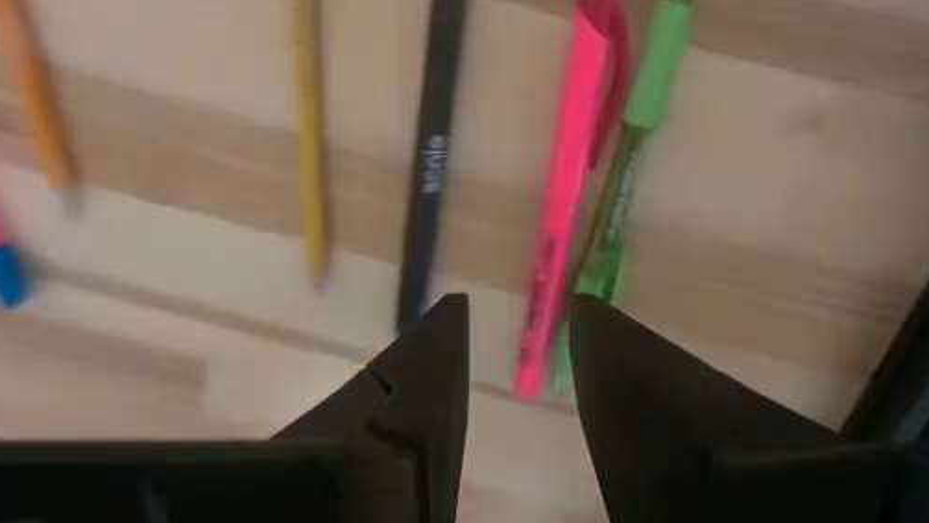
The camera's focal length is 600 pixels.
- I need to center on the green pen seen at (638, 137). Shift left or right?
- For the green pen seen at (638, 137), it's right.
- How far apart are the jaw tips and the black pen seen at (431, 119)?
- It's 0.090 m.
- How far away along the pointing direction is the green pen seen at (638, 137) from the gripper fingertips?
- The green pen seen at (638, 137): 0.081 m.
